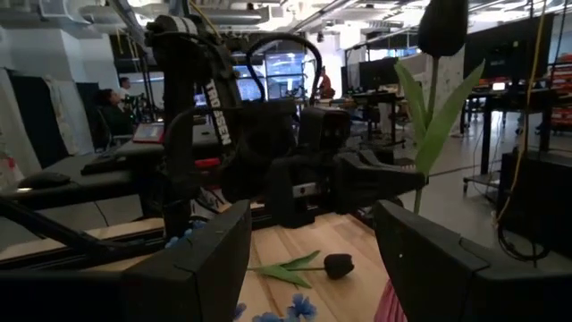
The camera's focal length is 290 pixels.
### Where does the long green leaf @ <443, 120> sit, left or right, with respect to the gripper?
Right

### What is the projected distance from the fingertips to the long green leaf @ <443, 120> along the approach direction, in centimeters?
12.6cm

